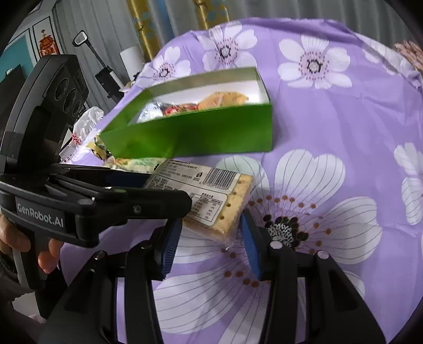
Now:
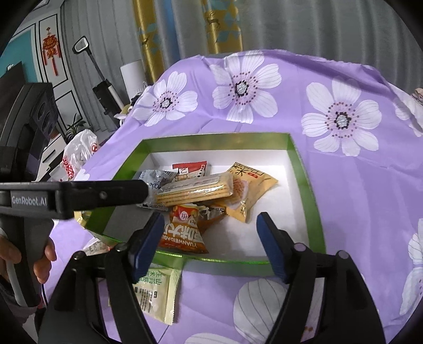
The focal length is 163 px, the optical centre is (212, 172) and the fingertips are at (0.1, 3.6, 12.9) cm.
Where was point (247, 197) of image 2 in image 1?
[221, 103]
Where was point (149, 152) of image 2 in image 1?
[150, 97]
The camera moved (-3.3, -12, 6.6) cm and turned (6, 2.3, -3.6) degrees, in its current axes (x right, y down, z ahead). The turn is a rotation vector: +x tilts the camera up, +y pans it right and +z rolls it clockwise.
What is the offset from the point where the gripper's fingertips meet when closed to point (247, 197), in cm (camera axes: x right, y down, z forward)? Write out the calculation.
In image 1: (221, 103)
Lens distortion: too large to triangulate
Estimated depth ≈ 20.8 cm
Right of the camera = (x - centre x) × depth / focal length = (247 - 212) × 20.8 / 163 = 4.5 cm
Down from the camera = (y - centre y) × depth / focal length = (197 - 172) × 20.8 / 163 = 3.2 cm
From the fingertips = (right, down, depth) - fingertips = (4.5, 3.2, 20.8) - (0.1, 3.6, 12.9) = (4.4, -0.4, 7.9) cm
Is that point where the fingertips would close? no
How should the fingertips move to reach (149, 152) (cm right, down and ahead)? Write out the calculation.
In image 1: (150, 97)
Lens distortion: too large to triangulate
Estimated depth ≈ 30.5 cm
Right of the camera ≈ -12.6 cm
Down from the camera ≈ -4.1 cm
From the fingertips = (right, down, depth) - fingertips = (-12.6, -4.1, 30.5) - (0.1, 3.6, 12.9) = (-12.7, -7.7, 17.6) cm
Is that point where the fingertips would close? no
